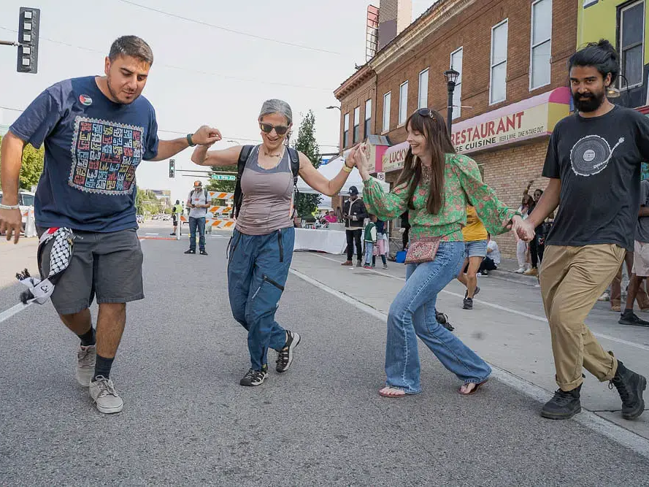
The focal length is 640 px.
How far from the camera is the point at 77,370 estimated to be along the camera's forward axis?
3.97m

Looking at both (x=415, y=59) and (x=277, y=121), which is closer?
(x=277, y=121)

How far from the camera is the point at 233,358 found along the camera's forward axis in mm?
4871

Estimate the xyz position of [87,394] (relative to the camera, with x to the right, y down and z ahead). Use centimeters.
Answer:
(-139, 88, 378)

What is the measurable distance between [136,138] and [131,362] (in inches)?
69.8

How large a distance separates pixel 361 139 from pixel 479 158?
14.2 metres

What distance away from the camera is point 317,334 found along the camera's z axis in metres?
6.00

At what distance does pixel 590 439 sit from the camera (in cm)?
326

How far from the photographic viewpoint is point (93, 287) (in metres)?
3.64

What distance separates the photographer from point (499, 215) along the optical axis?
3.87m

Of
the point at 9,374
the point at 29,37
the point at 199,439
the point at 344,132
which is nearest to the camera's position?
the point at 199,439

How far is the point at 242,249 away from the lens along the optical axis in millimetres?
4194

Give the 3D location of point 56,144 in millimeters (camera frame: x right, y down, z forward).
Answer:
(-1441, -530, 3471)

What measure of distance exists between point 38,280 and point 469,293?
5.94m

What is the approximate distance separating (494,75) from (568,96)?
460 cm

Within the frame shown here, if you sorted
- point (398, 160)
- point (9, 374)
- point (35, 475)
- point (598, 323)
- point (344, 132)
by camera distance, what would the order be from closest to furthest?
point (35, 475) < point (9, 374) < point (598, 323) < point (398, 160) < point (344, 132)

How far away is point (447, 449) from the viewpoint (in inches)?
121

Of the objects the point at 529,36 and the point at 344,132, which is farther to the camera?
the point at 344,132

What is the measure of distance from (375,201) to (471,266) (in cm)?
447

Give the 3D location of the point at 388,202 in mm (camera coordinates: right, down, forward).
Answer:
(392, -250, 3916)

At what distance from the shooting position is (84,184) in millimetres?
3514

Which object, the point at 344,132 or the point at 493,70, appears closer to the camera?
the point at 493,70

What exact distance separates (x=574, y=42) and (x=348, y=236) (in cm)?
766
